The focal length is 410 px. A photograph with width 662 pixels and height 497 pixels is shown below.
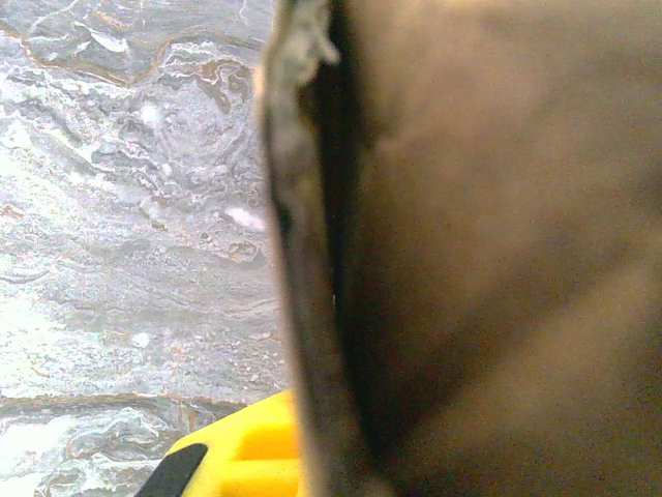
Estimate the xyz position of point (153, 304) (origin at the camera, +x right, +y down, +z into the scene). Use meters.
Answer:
(-0.130, 0.040, 0.287)

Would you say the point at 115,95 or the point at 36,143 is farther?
the point at 115,95

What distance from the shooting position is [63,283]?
0.28 metres

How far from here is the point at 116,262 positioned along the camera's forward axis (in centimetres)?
28.7

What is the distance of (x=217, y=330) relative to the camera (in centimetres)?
29.3

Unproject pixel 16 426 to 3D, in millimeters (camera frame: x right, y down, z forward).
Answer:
(-203, 112, 254)

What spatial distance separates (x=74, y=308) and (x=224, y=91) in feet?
0.66

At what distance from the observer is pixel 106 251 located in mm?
288

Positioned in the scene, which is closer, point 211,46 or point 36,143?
point 36,143

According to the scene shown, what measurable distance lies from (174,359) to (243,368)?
0.05m

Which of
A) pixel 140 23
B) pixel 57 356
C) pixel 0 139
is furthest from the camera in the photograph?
pixel 140 23

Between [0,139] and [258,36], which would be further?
[258,36]

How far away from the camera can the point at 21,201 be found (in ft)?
0.93

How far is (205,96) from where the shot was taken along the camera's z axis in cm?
32.9

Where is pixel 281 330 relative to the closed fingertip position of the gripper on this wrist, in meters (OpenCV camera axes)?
(-0.042, 0.026, 0.209)

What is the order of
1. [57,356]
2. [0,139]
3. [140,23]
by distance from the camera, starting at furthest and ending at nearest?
[140,23], [0,139], [57,356]

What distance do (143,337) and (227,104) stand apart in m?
0.19

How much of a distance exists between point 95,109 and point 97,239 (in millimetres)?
103

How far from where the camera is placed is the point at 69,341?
27.1 centimetres

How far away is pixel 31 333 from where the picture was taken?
0.27 m

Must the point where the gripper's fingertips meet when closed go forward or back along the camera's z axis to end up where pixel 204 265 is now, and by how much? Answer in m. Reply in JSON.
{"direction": "forward", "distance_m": 0.208}

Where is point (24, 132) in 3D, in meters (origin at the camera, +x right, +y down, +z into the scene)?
(-0.227, -0.085, 0.292)

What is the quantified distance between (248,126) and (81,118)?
0.408ft

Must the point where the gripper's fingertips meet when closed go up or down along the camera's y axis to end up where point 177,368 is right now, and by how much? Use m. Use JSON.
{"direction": "down", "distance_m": 0.048}

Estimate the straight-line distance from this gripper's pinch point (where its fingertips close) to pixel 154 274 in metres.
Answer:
0.24

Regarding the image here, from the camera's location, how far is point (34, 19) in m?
0.31

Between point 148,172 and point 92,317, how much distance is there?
0.367 feet
